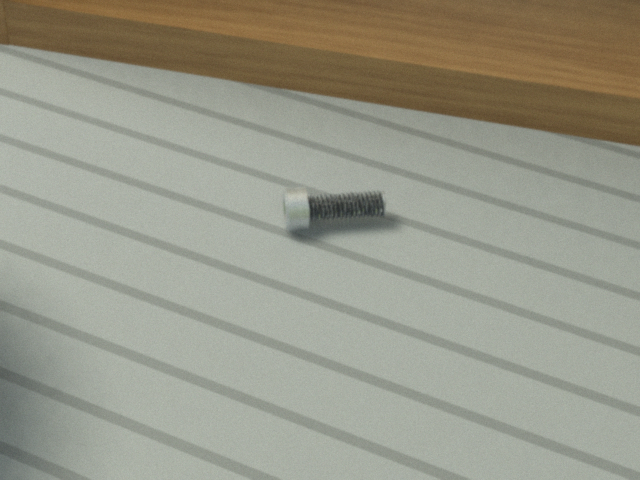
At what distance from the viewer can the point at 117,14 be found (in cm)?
52.6

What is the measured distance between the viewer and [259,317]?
43.0 centimetres

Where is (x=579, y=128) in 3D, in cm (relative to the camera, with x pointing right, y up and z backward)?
(8.1, 3.5, -49.9)

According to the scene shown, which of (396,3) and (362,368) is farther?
(396,3)

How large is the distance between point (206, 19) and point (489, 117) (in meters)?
0.098

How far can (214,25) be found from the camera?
0.520 metres

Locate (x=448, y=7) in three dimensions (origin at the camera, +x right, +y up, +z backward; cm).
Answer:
(4.3, 7.7, -53.1)

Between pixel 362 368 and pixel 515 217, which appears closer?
pixel 362 368

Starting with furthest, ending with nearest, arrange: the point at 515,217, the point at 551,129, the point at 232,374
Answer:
the point at 551,129 → the point at 515,217 → the point at 232,374

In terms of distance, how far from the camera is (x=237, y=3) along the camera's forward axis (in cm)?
53.2

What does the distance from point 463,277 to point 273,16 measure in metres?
0.129

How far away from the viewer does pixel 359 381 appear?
410 millimetres

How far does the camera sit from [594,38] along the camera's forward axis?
20.29 inches

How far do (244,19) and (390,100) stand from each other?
56 millimetres

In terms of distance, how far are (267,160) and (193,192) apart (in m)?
0.028

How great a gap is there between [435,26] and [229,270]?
0.125 metres

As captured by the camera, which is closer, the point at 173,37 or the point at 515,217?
the point at 515,217

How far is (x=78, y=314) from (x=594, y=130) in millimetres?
174

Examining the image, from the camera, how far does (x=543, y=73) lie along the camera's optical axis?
1.633 ft

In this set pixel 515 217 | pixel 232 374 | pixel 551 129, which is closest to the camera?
pixel 232 374

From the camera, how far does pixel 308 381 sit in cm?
41.0

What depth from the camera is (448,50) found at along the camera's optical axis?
1.669 ft

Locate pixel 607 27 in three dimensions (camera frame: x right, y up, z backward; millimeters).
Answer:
(94, 69, -521)
